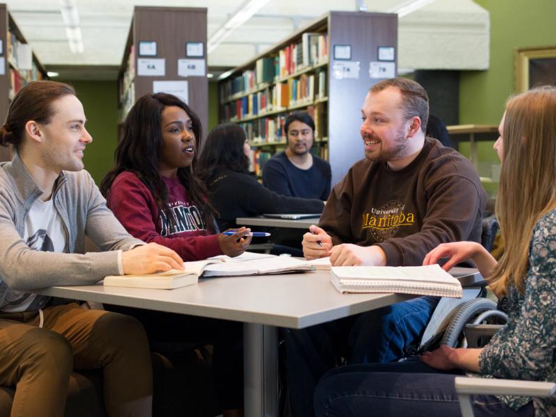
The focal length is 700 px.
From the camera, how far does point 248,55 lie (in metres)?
11.7

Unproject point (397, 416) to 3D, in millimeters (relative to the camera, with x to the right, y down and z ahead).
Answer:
(256, 445, 1500)

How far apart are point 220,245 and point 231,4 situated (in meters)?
9.22

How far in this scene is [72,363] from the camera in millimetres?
1883

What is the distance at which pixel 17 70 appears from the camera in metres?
7.62

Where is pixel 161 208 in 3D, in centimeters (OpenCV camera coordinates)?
(-44, 0, 262)

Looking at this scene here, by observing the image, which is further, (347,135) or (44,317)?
(347,135)

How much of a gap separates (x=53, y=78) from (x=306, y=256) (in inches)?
476

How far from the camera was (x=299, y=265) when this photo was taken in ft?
6.42

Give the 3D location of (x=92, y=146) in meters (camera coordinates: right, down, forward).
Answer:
(-3.68, -1.22, 13.88)

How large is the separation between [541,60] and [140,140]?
8.67m

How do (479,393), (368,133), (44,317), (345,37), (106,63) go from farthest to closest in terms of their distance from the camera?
(106,63), (345,37), (368,133), (44,317), (479,393)

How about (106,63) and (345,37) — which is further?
(106,63)

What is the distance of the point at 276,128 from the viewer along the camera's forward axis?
8.31 m

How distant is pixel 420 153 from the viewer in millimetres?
2413

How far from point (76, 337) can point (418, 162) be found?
1241 millimetres

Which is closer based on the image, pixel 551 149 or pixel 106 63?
pixel 551 149

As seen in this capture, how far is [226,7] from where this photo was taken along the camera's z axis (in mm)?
10827

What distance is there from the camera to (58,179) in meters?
2.17

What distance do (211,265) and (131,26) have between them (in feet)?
19.8

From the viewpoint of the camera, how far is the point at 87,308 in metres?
2.23

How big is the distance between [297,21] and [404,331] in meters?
9.29

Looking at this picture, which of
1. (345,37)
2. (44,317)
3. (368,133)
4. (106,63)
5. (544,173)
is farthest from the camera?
(106,63)
